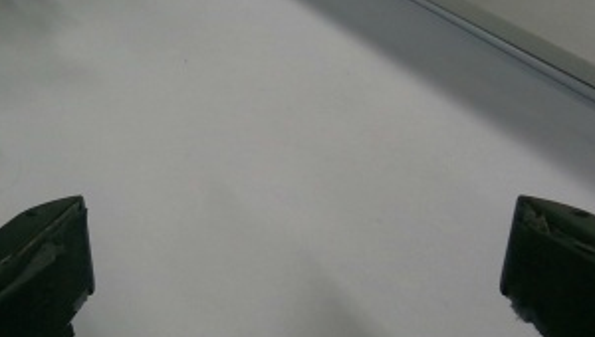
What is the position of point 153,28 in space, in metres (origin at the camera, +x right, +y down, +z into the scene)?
(-0.085, -0.082, 0.249)

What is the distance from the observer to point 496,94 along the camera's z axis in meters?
0.211

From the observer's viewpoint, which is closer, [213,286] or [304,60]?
[213,286]

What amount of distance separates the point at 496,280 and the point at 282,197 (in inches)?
3.38

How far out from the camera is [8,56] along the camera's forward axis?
0.239 m

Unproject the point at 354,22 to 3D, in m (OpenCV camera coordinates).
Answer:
(0.031, -0.080, 0.245)

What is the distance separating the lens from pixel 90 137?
0.203 metres

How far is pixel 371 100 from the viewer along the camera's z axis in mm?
212

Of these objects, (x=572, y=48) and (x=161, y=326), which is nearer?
(x=161, y=326)

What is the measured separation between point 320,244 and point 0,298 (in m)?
0.124

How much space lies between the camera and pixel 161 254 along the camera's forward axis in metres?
0.168

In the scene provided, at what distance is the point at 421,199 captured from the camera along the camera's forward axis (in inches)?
7.11

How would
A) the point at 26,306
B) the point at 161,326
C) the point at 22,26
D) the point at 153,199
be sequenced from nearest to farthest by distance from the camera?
the point at 26,306
the point at 161,326
the point at 153,199
the point at 22,26

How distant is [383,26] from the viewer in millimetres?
242

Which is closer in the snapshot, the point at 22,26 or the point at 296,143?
the point at 296,143

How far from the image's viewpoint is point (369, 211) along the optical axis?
0.178 m

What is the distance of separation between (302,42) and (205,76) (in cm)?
5.6

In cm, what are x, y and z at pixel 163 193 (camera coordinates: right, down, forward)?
(-5.9, 1.1, 18.4)

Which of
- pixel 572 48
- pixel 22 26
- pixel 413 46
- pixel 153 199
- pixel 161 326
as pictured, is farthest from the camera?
pixel 22 26

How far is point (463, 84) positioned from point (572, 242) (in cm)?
15.1

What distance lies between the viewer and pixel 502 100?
0.209 metres

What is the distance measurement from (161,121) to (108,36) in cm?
8.0

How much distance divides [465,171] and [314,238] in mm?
71
